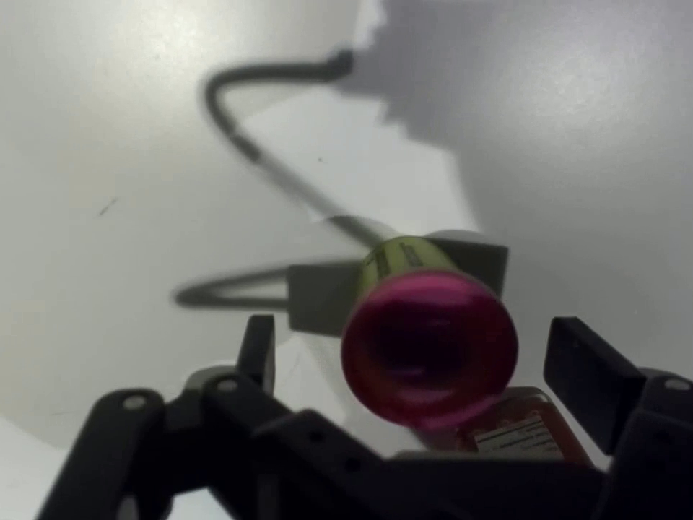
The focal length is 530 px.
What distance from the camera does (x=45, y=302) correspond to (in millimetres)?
207

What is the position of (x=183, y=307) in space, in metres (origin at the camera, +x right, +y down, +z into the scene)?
(-0.065, 0.019, 0.208)

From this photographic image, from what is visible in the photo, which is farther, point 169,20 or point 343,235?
point 343,235

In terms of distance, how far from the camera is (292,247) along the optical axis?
0.655ft

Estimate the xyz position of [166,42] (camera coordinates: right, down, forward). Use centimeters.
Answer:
(-6.0, -7.3, 17.4)

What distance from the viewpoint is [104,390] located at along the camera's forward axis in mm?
222

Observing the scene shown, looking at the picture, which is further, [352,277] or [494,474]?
[352,277]

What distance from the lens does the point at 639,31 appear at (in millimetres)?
175

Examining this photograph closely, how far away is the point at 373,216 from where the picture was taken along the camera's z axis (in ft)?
0.64

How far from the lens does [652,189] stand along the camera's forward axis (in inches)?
7.62

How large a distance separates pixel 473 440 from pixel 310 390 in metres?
0.07

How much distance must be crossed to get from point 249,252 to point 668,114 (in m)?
0.15

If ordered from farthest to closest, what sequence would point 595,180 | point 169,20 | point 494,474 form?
point 595,180 → point 169,20 → point 494,474

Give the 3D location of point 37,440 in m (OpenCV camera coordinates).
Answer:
(-0.140, 0.082, 0.231)

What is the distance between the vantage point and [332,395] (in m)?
0.22

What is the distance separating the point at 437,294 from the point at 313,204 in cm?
6.4

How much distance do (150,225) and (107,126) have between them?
38 millimetres

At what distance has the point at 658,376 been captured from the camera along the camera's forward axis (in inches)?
4.94

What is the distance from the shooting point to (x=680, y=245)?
201 millimetres

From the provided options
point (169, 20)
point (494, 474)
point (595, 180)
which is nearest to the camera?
point (494, 474)

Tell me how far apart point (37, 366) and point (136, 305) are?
0.180 feet

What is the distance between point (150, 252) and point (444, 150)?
11.6cm

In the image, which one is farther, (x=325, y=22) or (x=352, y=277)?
(x=352, y=277)
